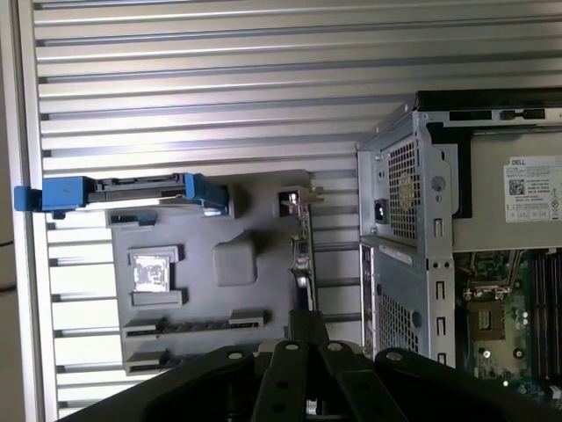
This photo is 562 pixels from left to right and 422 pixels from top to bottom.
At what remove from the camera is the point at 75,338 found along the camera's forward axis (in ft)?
1.247

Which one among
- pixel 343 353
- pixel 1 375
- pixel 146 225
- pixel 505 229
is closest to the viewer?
pixel 343 353

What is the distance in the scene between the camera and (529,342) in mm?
372

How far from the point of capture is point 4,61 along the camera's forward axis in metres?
0.372

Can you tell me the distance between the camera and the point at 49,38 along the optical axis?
1.229 feet

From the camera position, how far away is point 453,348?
210 millimetres

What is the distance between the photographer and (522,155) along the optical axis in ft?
0.735

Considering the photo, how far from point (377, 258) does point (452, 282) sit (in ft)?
0.338

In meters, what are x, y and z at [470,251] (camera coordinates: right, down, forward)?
(0.123, 0.024, 0.225)

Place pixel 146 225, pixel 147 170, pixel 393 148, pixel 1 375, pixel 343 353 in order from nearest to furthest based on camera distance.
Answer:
pixel 343 353 < pixel 393 148 < pixel 146 225 < pixel 147 170 < pixel 1 375

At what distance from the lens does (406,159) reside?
0.270 meters

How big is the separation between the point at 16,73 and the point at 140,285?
268mm

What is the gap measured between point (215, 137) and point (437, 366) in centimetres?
32.6

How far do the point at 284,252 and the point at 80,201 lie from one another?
20.7 cm

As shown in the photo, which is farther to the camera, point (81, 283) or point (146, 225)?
point (81, 283)

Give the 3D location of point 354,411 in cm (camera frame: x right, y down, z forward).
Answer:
(1.6, 4.4, 7.7)

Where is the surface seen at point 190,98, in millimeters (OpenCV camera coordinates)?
(-100, -127, 376)

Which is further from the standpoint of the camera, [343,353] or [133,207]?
[133,207]

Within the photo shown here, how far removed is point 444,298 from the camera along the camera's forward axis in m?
0.209

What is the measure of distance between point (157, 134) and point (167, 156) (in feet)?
0.083

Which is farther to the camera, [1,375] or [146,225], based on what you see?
[1,375]

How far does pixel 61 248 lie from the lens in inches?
14.88

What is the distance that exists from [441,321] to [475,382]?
0.421 ft
